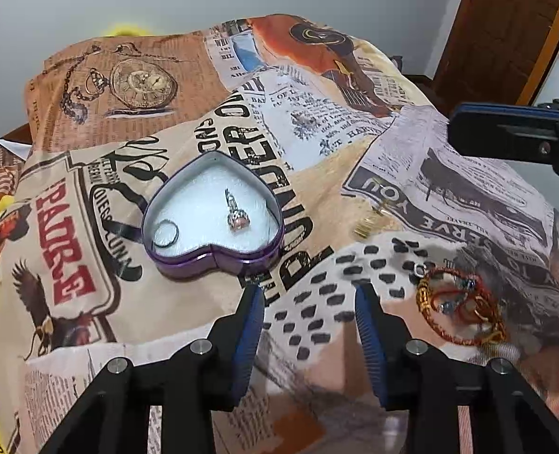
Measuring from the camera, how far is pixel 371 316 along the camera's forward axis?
96mm

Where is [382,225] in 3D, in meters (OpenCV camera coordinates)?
(0.072, -0.001, 0.194)

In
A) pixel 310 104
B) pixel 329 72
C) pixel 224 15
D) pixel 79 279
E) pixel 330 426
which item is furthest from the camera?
pixel 224 15

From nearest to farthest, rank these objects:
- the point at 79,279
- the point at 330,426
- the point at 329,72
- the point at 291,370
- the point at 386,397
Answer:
the point at 386,397
the point at 330,426
the point at 291,370
the point at 79,279
the point at 329,72

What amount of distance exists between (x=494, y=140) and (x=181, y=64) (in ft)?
1.953

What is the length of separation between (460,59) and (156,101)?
2.060 m

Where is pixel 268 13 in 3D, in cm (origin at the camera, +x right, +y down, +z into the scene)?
(-8.7, -104.1, 113.9)

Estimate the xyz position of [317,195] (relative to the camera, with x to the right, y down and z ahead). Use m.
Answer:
(0.031, -0.027, 0.239)

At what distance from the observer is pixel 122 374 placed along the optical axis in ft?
0.219

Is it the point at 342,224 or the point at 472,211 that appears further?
the point at 472,211

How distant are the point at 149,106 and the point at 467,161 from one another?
0.482m

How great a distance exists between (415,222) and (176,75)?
50.2 cm

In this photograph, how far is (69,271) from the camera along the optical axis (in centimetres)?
18.0

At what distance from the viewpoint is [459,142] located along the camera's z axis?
86 millimetres

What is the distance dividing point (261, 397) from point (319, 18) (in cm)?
165.5

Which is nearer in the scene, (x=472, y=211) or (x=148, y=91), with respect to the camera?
(x=472, y=211)

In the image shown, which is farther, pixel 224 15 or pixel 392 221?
pixel 224 15

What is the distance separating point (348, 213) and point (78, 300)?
8.35 inches

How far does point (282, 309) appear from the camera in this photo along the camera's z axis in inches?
7.24

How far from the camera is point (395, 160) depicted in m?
0.247

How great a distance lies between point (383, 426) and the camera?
108 mm

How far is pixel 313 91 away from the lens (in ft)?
1.280

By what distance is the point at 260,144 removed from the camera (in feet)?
0.919
